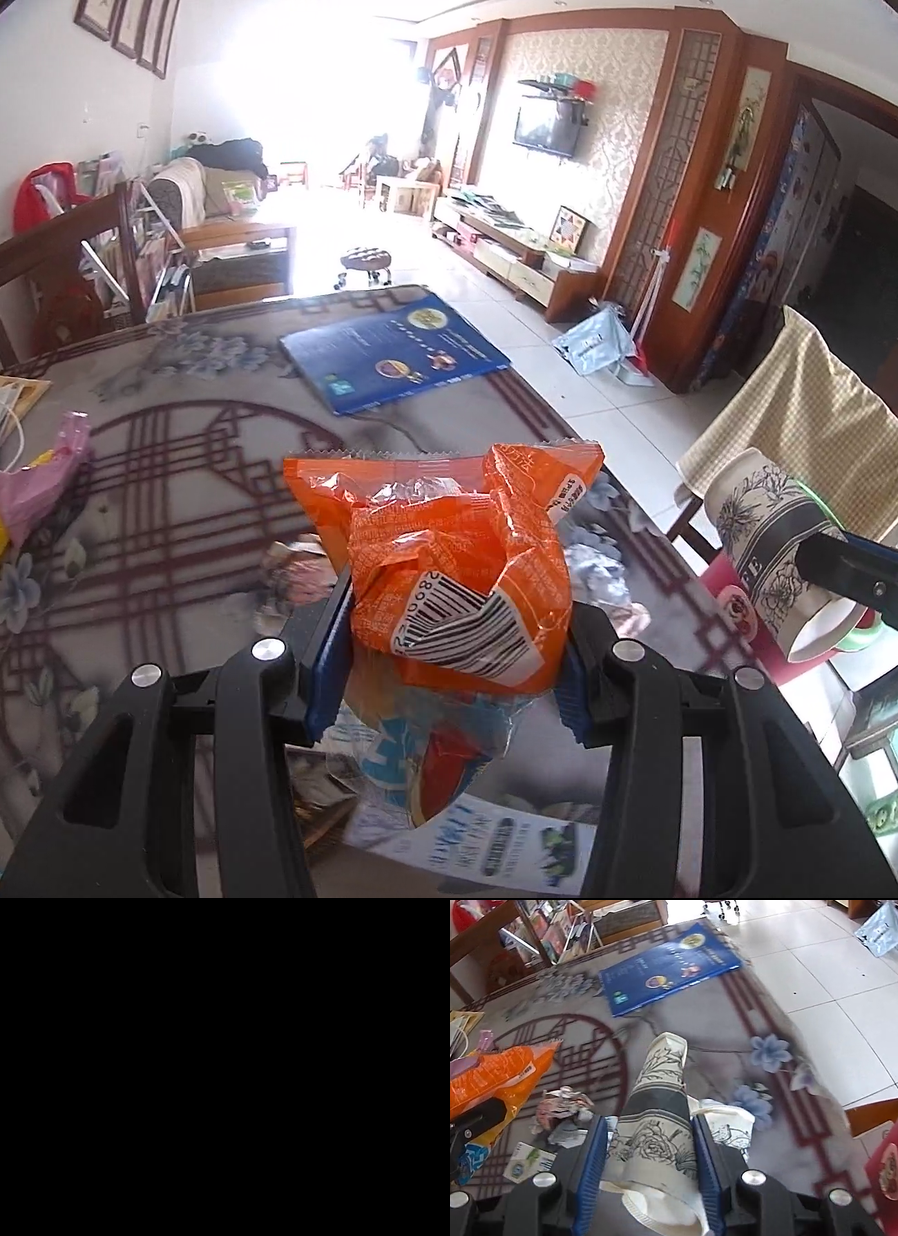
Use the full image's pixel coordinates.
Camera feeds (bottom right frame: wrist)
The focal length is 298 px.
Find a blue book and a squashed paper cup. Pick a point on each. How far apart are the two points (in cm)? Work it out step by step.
Blue book: at (671, 972), depth ≈ 55.2 cm
Squashed paper cup: at (659, 1117), depth ≈ 11.5 cm
Difference across the image ≈ 17.4 cm
Depth difference = 55.2 - 11.5 = 43.7 cm
Total distance = sqrt(difference across the image^2 + depth difference^2) = sqrt(17.4^2 + 43.7^2) = 47.0 cm
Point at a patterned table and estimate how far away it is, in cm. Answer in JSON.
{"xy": [752, 1016], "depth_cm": 42.5}
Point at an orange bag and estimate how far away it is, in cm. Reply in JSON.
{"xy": [488, 1079], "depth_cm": 18.3}
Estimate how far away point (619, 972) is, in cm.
61.1
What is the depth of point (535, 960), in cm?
115.5
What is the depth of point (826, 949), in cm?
168.4
